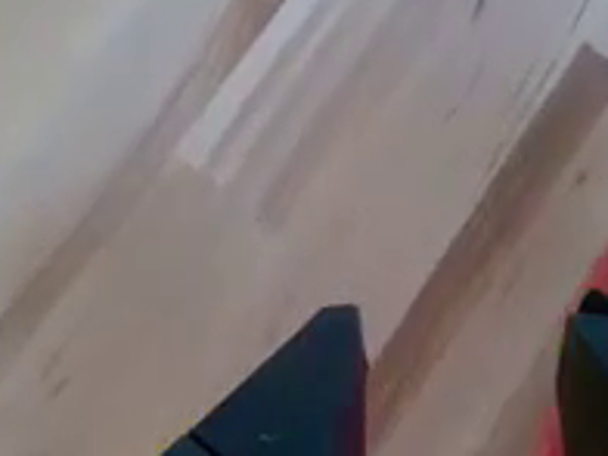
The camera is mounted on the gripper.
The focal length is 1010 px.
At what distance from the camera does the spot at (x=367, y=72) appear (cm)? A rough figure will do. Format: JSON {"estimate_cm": 32}
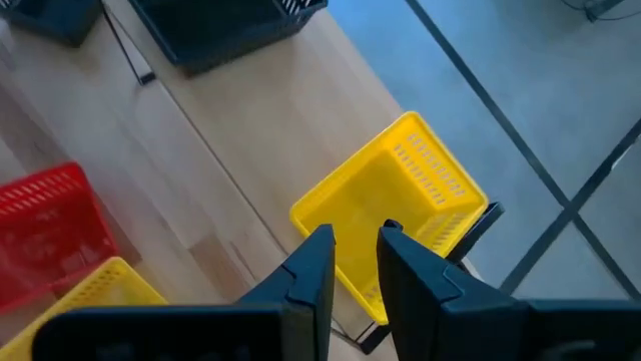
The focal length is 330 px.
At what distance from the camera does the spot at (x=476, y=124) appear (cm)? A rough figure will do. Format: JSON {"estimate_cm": 171}
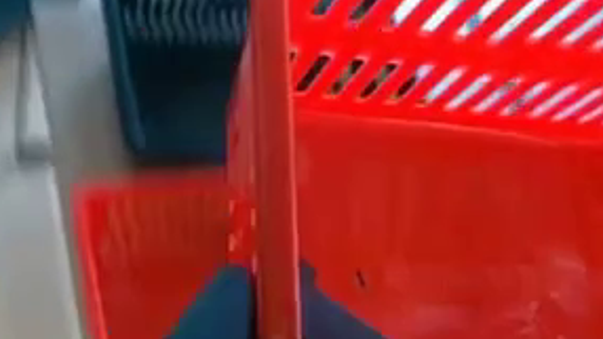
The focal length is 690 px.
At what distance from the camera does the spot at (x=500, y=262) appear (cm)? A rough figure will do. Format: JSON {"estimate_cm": 21}
